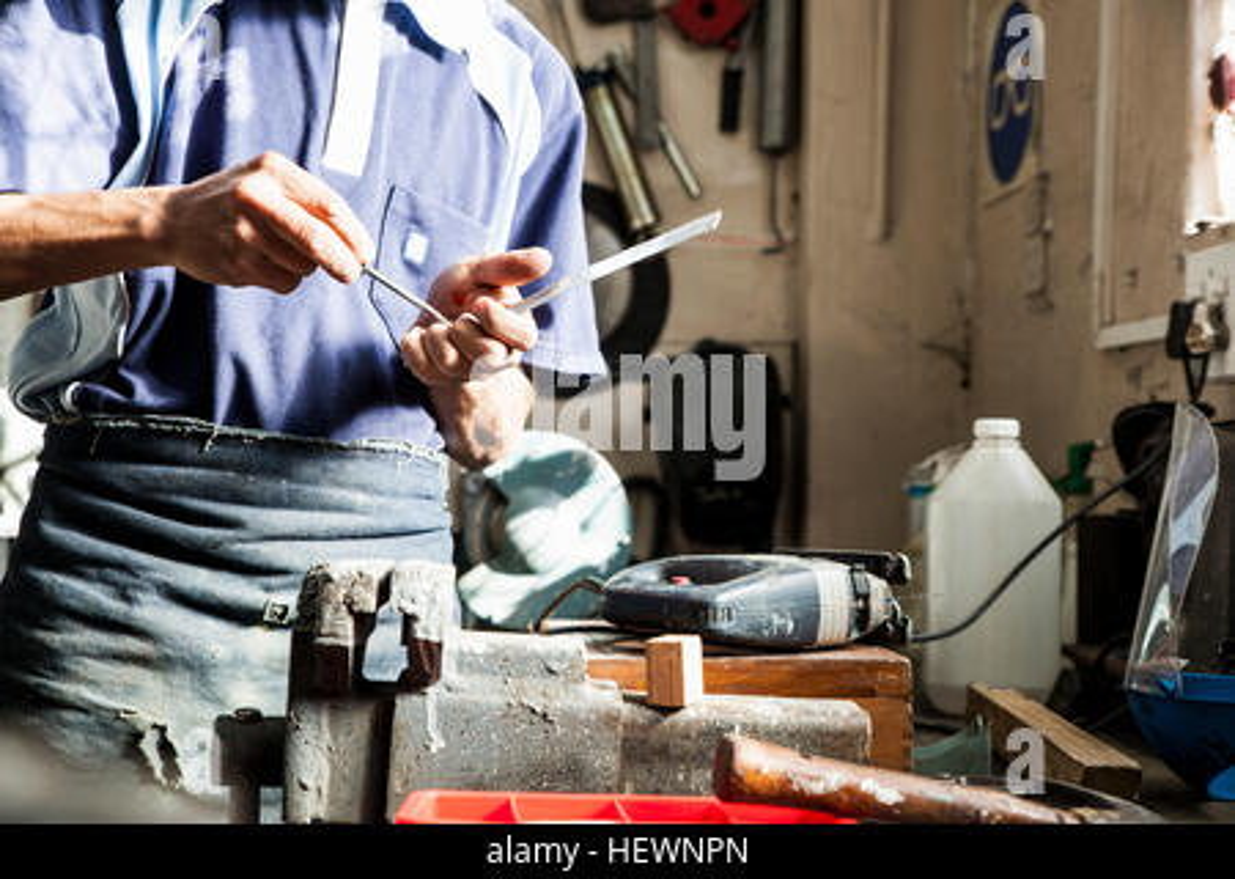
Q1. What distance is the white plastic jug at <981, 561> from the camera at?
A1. Relative to the camera, the white plastic jug at <981, 561> sits at a depth of 1869 mm.

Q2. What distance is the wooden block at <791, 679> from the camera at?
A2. Relative to the camera, the wooden block at <791, 679> sits at a depth of 1347 mm.

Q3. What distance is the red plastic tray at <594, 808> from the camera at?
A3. Relative to the camera, the red plastic tray at <594, 808> sits at a depth of 994 mm.

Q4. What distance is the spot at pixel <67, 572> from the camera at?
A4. Relative to the camera, the spot at pixel <67, 572> sits at a depth of 1305 mm.

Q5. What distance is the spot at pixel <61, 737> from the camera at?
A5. Relative to the camera, the spot at pixel <61, 737> sits at a depth of 1285 mm.

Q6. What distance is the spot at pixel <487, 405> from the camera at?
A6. Relative to the camera, the spot at pixel <487, 405> sits at a depth of 1531 mm.

